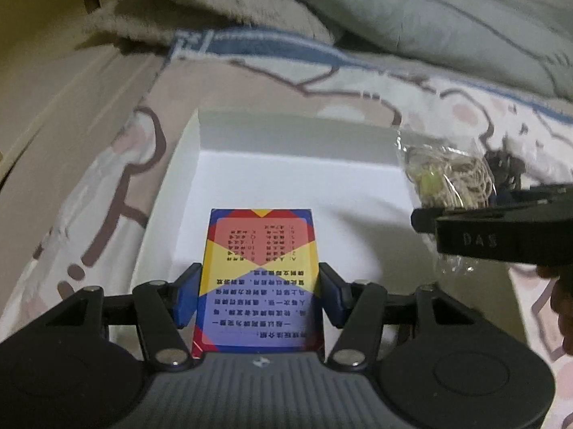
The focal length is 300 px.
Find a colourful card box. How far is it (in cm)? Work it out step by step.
Location: (259, 302)
Edges: (200, 283), (317, 278)
Size in the image = √((317 − 200)² + (283 − 278)²) = 117 px
Actual size ≈ 5.5 cm
Distance = focal length × actual size ÷ size in the image = 300 × 5.5 ÷ 117 = 14.1 cm
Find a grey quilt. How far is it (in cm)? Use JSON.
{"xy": [463, 23], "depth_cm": 50.5}
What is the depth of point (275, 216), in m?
0.162
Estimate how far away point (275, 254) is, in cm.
14.6
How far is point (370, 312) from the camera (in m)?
0.081
